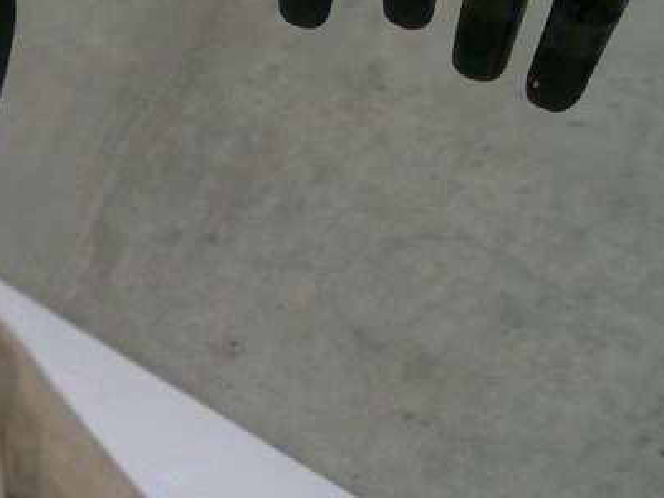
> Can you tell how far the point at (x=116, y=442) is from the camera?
Around 56.4 centimetres
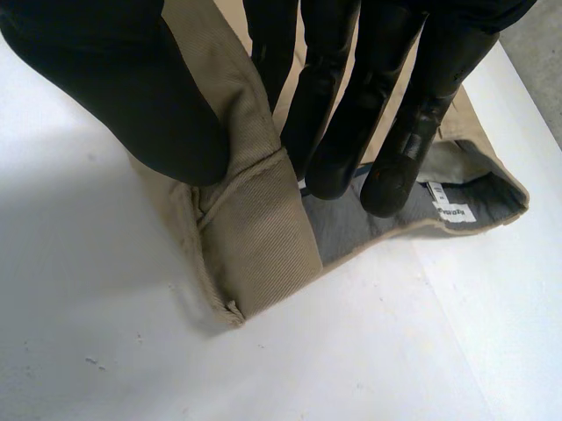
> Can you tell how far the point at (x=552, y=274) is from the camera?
Around 36.5 centimetres
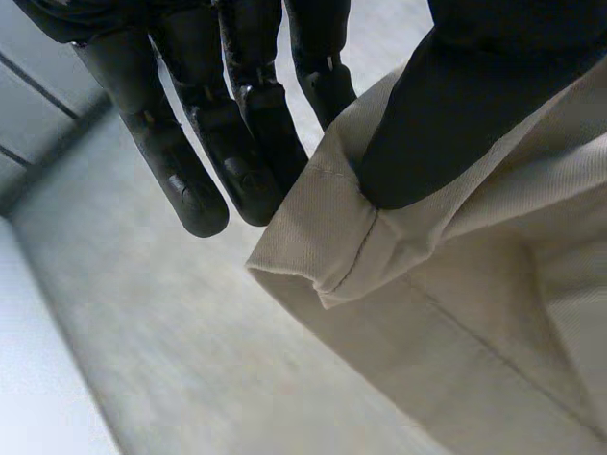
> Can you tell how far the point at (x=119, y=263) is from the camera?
Around 70.6 centimetres
